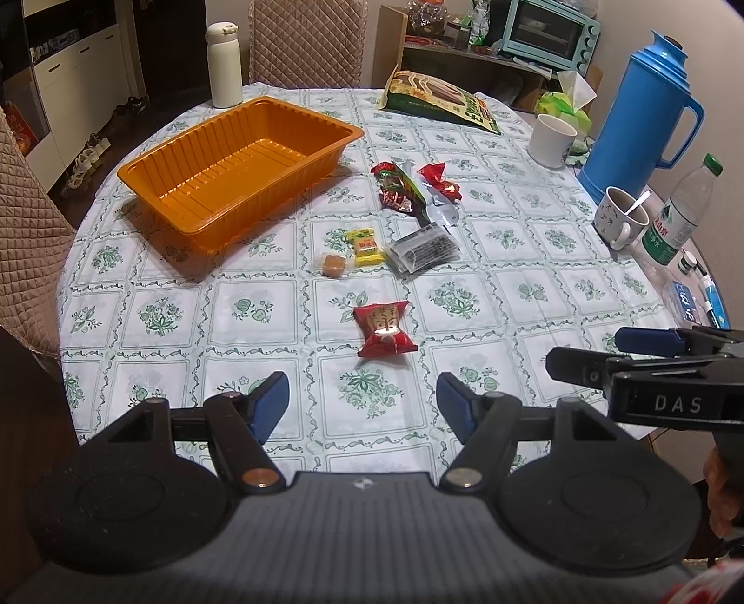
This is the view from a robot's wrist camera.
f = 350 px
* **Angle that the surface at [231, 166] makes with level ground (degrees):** 2°
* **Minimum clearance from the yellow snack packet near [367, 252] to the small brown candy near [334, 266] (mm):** 13 millimetres
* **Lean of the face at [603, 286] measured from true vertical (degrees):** 90°
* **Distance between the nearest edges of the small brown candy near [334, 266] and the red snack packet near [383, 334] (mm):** 48 millimetres
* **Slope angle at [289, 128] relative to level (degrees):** 76°
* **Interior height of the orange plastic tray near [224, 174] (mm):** 64 millimetres
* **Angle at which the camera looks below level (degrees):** 54°
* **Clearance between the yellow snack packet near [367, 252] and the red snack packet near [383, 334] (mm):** 64 millimetres
